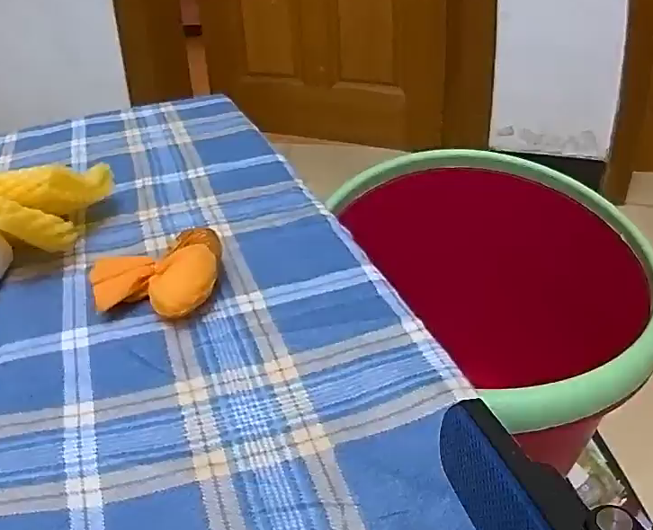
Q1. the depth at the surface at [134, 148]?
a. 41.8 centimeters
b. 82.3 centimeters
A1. a. 41.8 centimeters

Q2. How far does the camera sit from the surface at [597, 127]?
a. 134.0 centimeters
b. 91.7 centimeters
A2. a. 134.0 centimeters

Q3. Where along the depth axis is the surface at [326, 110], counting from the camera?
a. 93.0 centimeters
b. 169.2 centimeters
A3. b. 169.2 centimeters

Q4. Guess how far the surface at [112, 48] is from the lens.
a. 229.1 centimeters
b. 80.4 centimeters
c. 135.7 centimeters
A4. c. 135.7 centimeters

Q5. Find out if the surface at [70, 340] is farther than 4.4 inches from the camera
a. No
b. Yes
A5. b. Yes

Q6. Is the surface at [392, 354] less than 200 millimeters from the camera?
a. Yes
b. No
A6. b. No

